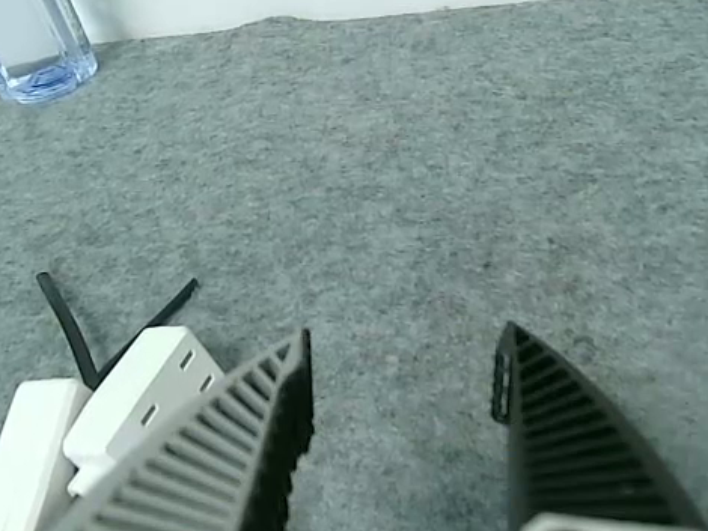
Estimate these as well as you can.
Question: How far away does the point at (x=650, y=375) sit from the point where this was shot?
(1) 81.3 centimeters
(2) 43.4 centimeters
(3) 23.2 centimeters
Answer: (3) 23.2 centimeters

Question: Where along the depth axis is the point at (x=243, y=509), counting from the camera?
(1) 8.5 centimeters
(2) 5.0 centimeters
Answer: (1) 8.5 centimeters

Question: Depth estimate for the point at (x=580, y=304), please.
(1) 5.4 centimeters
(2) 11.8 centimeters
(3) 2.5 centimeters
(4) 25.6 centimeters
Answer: (4) 25.6 centimeters

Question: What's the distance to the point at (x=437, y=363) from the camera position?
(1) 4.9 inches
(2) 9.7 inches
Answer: (2) 9.7 inches

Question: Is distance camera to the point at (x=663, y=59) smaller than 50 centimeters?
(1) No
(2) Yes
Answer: (2) Yes

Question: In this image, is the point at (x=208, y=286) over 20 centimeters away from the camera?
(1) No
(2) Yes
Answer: (2) Yes

